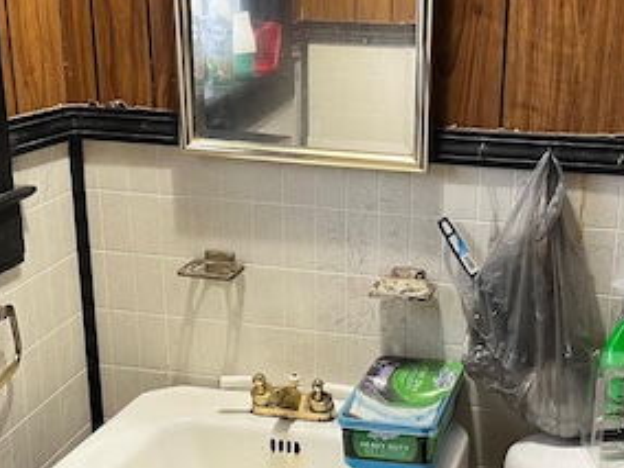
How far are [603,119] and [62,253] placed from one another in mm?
887

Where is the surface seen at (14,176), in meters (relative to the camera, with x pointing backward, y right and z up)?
(-1.62, -0.44, 0.08)

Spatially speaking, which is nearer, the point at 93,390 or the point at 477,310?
the point at 477,310

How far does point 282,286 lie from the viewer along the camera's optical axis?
1764mm

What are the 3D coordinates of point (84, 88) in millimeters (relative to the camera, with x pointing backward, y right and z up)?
(-1756, -359, 229)

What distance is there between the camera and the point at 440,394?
159 centimetres

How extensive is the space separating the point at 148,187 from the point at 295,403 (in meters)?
0.43

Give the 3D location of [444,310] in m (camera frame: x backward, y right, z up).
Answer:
(-1.69, 0.21, -0.12)

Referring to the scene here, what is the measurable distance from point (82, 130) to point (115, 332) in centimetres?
35

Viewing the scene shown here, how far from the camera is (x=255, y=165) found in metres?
1.72

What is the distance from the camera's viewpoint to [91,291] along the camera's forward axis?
1860 millimetres

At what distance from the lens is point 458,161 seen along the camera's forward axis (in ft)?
5.28

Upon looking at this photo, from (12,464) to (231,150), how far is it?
0.60 meters

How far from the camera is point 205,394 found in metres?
1.80

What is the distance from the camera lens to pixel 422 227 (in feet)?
5.45

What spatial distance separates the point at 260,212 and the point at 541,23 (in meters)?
0.54

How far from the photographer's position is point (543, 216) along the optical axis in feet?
5.06

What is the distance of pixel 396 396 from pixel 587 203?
0.41 metres

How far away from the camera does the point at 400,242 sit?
66.1 inches
